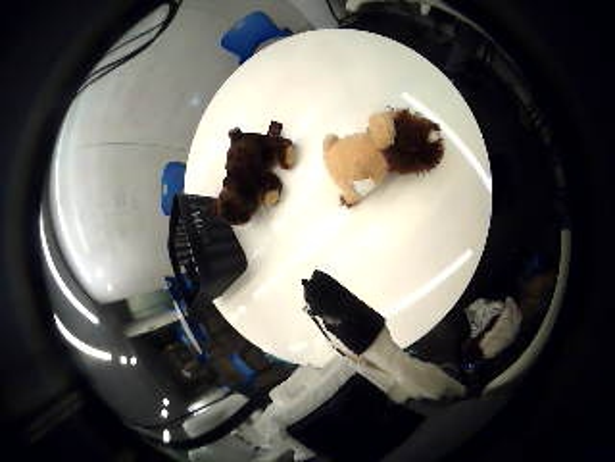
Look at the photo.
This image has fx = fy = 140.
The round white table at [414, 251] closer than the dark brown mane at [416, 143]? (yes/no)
No
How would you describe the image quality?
Slightly blurry, with strong fisheye distortion
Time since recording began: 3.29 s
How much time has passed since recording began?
3.29 seconds have passed since recording began.
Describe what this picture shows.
A wide fisheye view looks down on a round white table with two plush toys, a black basket at its edge and a black-tipped gripper reaching in.
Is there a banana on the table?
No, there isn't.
